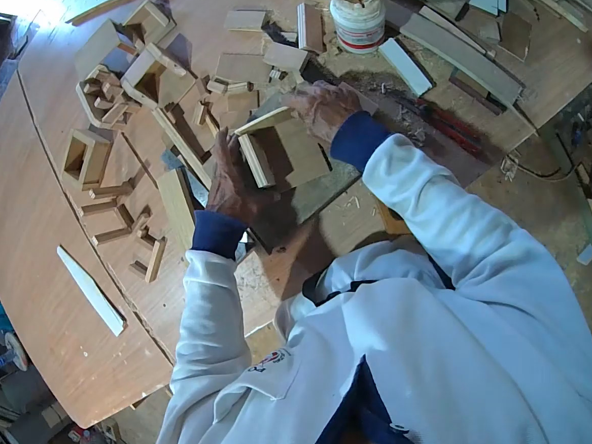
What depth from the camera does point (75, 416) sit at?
80.6 cm

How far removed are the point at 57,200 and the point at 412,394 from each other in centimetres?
90.5

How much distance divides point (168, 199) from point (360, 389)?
1.581 ft

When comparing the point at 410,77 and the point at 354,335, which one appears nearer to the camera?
the point at 354,335

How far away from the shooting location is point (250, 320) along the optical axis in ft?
1.862

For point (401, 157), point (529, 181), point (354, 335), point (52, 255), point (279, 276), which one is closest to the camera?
point (354, 335)

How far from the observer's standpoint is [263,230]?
1.654 feet

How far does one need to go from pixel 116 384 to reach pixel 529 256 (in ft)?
3.222

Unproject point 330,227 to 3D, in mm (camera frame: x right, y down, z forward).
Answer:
(57, 8, 519)

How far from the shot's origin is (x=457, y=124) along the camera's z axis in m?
0.444

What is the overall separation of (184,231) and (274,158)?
0.711ft

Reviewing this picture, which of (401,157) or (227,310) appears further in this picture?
(227,310)

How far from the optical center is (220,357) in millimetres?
360

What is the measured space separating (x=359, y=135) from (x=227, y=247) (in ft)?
0.717

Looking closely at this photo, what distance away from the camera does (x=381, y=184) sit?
349 millimetres

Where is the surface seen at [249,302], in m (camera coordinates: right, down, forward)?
(-0.087, 0.149, 0.565)

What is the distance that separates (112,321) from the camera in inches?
25.75

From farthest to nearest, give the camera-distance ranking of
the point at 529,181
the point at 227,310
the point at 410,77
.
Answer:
the point at 529,181 > the point at 410,77 > the point at 227,310

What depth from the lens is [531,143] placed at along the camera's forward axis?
3.379 feet

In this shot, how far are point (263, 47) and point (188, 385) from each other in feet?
1.800

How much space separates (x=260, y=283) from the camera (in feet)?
1.823

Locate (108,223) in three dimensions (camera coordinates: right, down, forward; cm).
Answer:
(-42.2, -0.7, 61.7)
